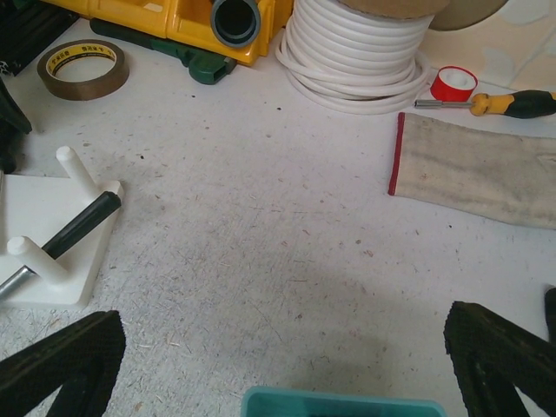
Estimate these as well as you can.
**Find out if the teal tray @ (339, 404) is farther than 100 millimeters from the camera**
yes

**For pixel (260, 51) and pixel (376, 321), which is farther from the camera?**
pixel (260, 51)

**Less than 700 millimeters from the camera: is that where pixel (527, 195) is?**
yes

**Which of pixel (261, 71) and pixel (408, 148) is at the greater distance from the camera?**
pixel (261, 71)

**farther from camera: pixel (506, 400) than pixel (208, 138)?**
no

